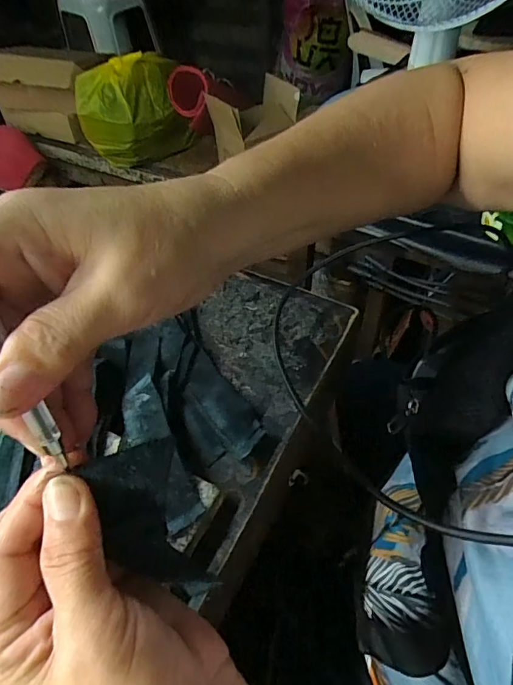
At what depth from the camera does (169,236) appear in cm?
15.8

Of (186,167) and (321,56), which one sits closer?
(186,167)

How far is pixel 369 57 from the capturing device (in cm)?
82.0

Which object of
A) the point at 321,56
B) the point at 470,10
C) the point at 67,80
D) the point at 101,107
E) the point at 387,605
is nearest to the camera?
the point at 387,605

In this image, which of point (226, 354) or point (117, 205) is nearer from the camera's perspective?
point (117, 205)

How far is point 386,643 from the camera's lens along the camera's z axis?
0.307 meters

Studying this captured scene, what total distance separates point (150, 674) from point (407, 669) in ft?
0.720

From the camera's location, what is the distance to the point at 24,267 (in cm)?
14.7

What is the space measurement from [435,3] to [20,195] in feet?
1.884

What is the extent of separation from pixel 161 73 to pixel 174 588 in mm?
1125

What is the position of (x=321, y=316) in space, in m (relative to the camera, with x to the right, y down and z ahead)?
(0.057, -0.023, 0.396)

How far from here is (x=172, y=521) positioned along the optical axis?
0.273 metres

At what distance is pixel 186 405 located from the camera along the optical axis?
34.6 cm

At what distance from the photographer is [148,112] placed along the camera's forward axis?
98.3cm

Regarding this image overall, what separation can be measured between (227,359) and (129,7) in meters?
2.254

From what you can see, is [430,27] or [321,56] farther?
[321,56]

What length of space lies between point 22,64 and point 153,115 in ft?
1.281

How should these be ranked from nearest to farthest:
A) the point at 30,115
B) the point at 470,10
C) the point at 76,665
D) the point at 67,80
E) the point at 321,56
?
the point at 76,665 < the point at 470,10 < the point at 67,80 < the point at 30,115 < the point at 321,56

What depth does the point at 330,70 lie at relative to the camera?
1.879 meters

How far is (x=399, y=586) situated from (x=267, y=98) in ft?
3.111

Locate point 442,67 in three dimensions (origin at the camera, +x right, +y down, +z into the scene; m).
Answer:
(0.113, -0.166, 0.271)

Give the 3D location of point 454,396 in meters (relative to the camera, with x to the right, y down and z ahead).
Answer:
(0.146, 0.040, 0.329)

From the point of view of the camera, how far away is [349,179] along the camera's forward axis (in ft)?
0.773
